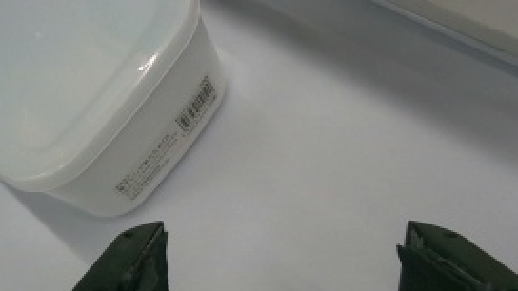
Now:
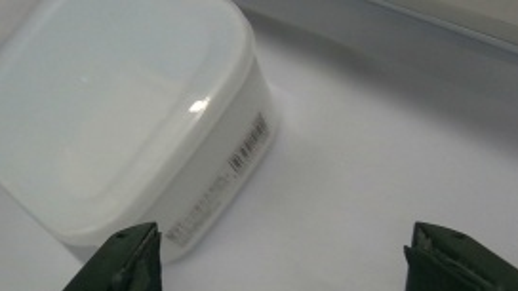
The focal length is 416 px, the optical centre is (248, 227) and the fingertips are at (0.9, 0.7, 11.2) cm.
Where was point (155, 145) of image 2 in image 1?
[103, 100]
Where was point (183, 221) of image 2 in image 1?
[132, 174]
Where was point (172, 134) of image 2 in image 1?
[119, 90]
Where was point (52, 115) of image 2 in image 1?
[4, 68]
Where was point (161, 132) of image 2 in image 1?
[109, 88]
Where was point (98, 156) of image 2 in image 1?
[48, 109]
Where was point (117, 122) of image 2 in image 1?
[67, 78]
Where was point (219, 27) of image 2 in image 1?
out of view
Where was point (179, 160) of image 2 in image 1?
[126, 115]
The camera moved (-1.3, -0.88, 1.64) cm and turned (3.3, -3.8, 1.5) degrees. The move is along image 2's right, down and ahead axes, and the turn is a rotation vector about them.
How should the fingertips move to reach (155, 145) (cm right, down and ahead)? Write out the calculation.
Match in image 1: (103, 100)
Lens distortion: small
With the camera's turn undone = (103, 100) rotated by (-3.3, 3.8, -1.5) degrees = (132, 131)
Parallax in x = 132 − 155 = -23 px
Pixels from centre = 132 − 248 = -116 px
Depth = (focal length × move right − pixels from centre × move ahead) / parallax = (416 × (-1.3) − (-116) × 1.64) / (-23) = (-540.8 − (-190.24)) / (-23) = -350.56 / (-23) = 15.2 cm
Right of the camera = (x − centre x) × depth / focal length = (155 − 248) × 15.2 / 416 = -3.4 cm
Down from the camera = (y − centre y) × depth / focal length = (145 − 227) × 15.2 / 416 = -3.0 cm
From the fingertips = (right, down, depth) − fingertips = (-3.4, -3.0, 15.2) − (0.9, 0.7, 11.2) = (-4.3, -3.7, 4.0) cm
Between the fingers? no
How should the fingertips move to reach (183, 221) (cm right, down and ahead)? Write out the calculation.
Match in image 1: (132, 174)
Lens distortion: small
With the camera's turn undone = (132, 174) rotated by (-3.3, 3.8, -1.5) degrees = (161, 201)
Parallax in x = 161 − 183 = -22 px
Pixels from centre = 161 − 248 = -87 px
Depth = (focal length × move right − pixels from centre × move ahead) / parallax = (416 × (-1.3) − (-87) × 1.64) / (-22) = (-540.8 − (-142.68)) / (-22) = -398.12 / (-22) = 18.1 cm
Right of the camera = (x − centre x) × depth / focal length = (183 − 248) × 18.1 / 416 = -2.8 cm
Down from the camera = (y − centre y) × depth / focal length = (221 − 227) × 18.1 / 416 = -0.3 cm
From the fingertips = (right, down, depth) − fingertips = (-2.8, -0.3, 18.1) − (0.9, 0.7, 11.2) = (-3.7, -1.0, 6.9) cm
Between the fingers? no
